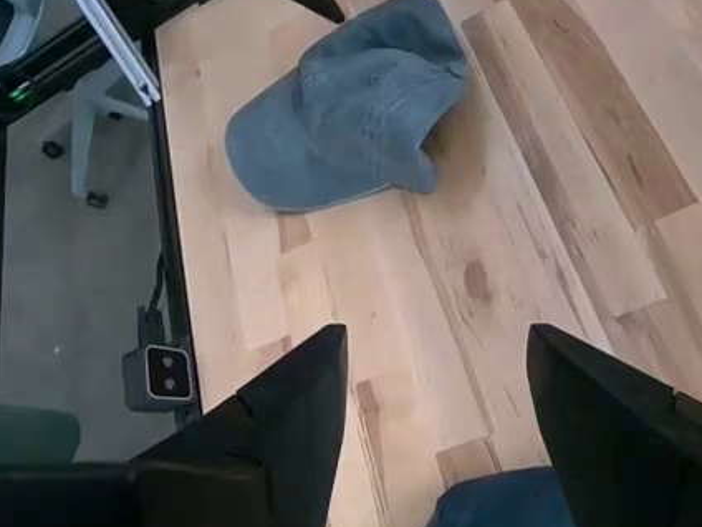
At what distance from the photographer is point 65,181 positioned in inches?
83.98

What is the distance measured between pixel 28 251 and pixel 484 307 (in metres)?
2.176

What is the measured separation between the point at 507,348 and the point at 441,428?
0.070 m

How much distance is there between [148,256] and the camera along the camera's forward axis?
71.19 inches

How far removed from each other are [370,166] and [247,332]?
172 mm

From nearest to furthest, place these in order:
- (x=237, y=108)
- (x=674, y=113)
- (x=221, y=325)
(x=674, y=113) → (x=221, y=325) → (x=237, y=108)

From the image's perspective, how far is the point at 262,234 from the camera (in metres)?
0.480

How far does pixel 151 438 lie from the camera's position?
1.594m

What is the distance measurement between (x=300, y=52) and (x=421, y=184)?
22.0cm

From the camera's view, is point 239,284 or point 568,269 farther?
point 239,284

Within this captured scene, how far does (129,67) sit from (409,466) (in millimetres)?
506

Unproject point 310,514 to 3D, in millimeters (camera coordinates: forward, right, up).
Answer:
(79, -6, -36)

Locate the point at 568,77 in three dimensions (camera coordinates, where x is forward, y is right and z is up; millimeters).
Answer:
(391, 165, 141)

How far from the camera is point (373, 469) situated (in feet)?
1.230

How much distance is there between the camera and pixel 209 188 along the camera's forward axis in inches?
20.73

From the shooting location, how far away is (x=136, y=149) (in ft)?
6.510

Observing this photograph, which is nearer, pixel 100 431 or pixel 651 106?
pixel 651 106

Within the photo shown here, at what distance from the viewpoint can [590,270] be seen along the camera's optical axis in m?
0.345

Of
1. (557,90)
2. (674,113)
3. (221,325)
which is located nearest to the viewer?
(674,113)

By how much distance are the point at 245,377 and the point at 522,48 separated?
0.345m

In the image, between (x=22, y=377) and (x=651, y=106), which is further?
(x=22, y=377)

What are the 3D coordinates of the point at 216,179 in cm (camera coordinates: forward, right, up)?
(52.7, -12.9, 8.1)

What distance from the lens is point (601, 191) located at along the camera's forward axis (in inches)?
13.99
